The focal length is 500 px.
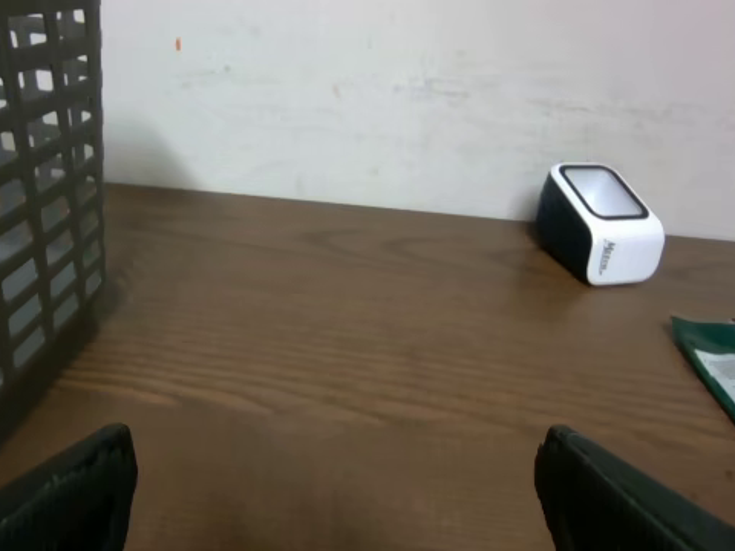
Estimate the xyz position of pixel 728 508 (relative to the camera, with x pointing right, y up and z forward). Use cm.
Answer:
(20.9, -13.6, 30.2)

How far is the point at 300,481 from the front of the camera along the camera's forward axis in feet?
0.910

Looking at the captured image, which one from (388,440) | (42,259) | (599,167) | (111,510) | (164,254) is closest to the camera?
(111,510)

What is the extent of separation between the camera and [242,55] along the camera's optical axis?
0.532 metres

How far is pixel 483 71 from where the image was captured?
1.793ft

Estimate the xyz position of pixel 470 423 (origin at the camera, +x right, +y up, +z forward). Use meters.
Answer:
(0.067, -0.098, 0.333)

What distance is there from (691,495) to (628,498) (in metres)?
0.302

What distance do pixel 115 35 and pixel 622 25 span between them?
1.756 feet

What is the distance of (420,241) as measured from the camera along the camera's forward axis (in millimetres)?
557

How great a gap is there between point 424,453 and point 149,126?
0.484 m

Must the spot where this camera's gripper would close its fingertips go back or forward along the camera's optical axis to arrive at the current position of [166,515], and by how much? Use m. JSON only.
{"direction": "forward", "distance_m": 0.154}

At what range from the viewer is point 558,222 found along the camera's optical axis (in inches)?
21.03

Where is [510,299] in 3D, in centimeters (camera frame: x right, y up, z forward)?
(13.2, -2.2, 47.4)

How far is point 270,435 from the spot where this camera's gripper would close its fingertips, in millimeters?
223

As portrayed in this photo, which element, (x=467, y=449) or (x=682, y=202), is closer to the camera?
(x=467, y=449)

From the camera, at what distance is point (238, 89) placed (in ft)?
1.802

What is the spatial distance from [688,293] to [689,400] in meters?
0.183

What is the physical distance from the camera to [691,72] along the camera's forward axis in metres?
0.553

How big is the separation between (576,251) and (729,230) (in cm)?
28.3

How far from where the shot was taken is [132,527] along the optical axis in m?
0.240

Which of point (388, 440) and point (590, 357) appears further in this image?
point (590, 357)

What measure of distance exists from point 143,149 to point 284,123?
17.5cm

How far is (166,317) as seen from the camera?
0.385 metres

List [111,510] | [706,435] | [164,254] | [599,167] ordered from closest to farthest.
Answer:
1. [111,510]
2. [706,435]
3. [164,254]
4. [599,167]

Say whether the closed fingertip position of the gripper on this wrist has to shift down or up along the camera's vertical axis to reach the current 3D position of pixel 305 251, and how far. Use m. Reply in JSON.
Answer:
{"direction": "up", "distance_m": 0.058}

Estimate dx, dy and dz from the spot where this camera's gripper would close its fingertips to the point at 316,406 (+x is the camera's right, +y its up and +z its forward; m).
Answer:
(-0.027, -0.052, 0.232)

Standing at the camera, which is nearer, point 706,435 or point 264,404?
point 264,404
